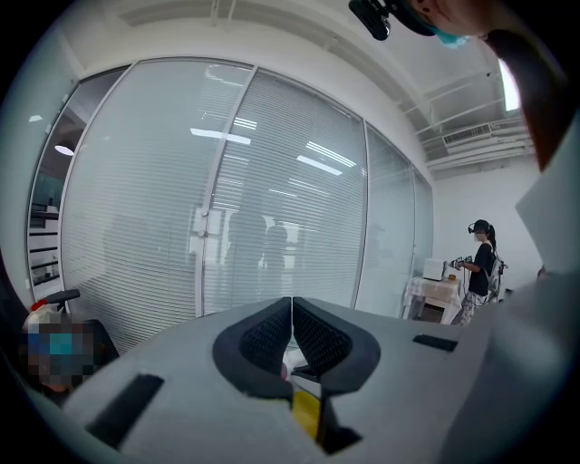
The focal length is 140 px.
[request] What is the depth separation between the spot at (x=177, y=211) and the spot at (x=363, y=239), the farther of the two? Use millimeters. Reply in plain English.
[reply] The depth gap between the spot at (x=177, y=211) and the farther spot at (x=363, y=239) is 479 mm.
[request] What is the depth separation between the spot at (x=334, y=295) and the spot at (x=401, y=241), the farther of the two? Use millimeters. Reply in plain English.
[reply] The depth gap between the spot at (x=334, y=295) and the farther spot at (x=401, y=241) is 378 mm.
[request] What is the depth separation between the spot at (x=267, y=259) and the spot at (x=394, y=274), the farther of the two? Use millimeters. Reply in plain English.
[reply] The depth gap between the spot at (x=267, y=259) and the farther spot at (x=394, y=274) is 526 mm.
[request] Determine the distance from the spot at (x=334, y=295) to the spot at (x=370, y=175). Use millimeters. Reply in plain English.
[reply] The direct distance between the spot at (x=334, y=295) and the spot at (x=370, y=175) works out to 1049 mm.
[request] What's the depth to the spot at (x=370, y=175)? Use millimeters. Reply in plain English.
[reply] Along the camera's viewing axis, the spot at (x=370, y=175) is 1061 mm out.
